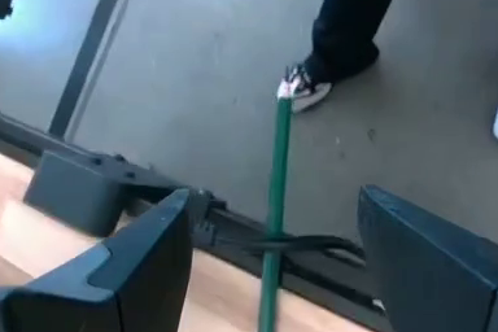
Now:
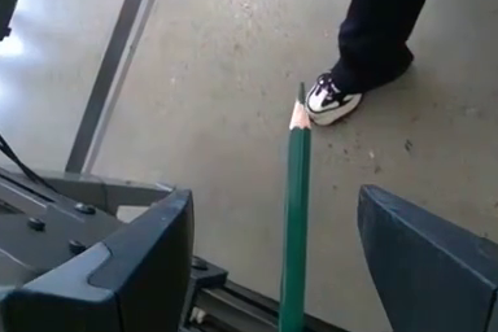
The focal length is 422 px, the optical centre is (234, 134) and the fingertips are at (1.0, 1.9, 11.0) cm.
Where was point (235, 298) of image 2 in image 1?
[236, 216]
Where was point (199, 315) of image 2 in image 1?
[211, 225]
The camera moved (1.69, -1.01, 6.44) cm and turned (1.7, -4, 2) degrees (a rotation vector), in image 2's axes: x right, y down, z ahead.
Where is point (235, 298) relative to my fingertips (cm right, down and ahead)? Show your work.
Same point in image 1: (236, 216)
Lens distortion: small
With the camera's turn undone = (236, 216) rotated by (-1.7, 4, -2) degrees = (269, 229)
Shift in y = 229 - 298 = -69 px
Pixels from centre = 229 - 134 = 95 px
Depth = (focal length * move down - pixels from centre * move ahead) / shift = (422 * (-1.01) - 95 * 6.44) / (-69) = (-426.22 - 611.8) / (-69) = -1038.02 / (-69) = 15.0 cm
Right of the camera = (x - centre x) * depth / focal length = (235 - 234) * 15.0 / 422 = 0.0 cm
Down from the camera = (y - centre y) * depth / focal length = (298 - 134) * 15.0 / 422 = 5.8 cm
Offset = (right, down, depth) - fingertips = (0.0, 5.8, 15.0) - (1.0, 1.9, 11.0) = (-1.0, 3.9, 4.0) cm
Between the fingers? no
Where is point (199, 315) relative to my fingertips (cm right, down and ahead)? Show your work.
Same point in image 1: (211, 225)
Lens distortion: small
With the camera's turn undone = (211, 225) rotated by (-1.7, 4, -2) degrees = (244, 238)
Shift in y = 238 - 315 = -77 px
Pixels from centre = 238 - 134 = 104 px
Depth = (focal length * move down - pixels from centre * move ahead) / shift = (422 * (-1.01) - 104 * 6.44) / (-77) = (-426.22 - 669.76) / (-77) = -1095.98 / (-77) = 14.2 cm
Right of the camera = (x - centre x) * depth / focal length = (199 - 234) * 14.2 / 422 = -1.2 cm
Down from the camera = (y - centre y) * depth / focal length = (315 - 134) * 14.2 / 422 = 6.1 cm
Offset = (right, down, depth) - fingertips = (-1.2, 6.1, 14.2) - (1.0, 1.9, 11.0) = (-2.2, 4.2, 3.2) cm
Between the fingers? no
